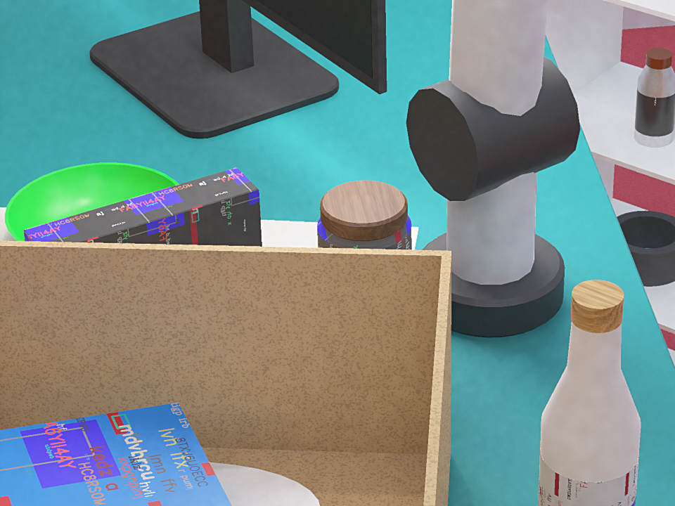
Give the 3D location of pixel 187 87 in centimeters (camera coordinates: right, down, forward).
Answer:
(-14.1, -15.5, 183.9)

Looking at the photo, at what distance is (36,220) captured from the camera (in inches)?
64.60

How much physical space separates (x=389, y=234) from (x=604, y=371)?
276 mm

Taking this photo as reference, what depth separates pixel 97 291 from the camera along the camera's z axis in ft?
4.360

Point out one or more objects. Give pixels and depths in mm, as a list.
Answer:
- bottle (591, 411): 1160 mm

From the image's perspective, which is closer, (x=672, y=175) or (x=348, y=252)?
(x=348, y=252)

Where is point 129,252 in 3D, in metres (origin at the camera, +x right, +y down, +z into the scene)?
(-0.139, 0.000, 1.309)

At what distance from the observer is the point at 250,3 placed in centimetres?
176.0

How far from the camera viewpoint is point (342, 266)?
1.301 m

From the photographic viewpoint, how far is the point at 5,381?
1.378 m

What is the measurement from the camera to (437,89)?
1.425m

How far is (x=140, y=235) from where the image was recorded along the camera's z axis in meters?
1.489

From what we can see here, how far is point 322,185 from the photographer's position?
5.582ft

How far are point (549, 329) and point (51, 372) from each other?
0.390 m

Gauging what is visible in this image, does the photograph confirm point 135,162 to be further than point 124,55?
No

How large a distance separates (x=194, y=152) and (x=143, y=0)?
32.6cm

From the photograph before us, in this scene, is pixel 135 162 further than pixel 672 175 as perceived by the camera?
No

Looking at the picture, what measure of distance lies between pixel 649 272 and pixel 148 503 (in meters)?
1.317
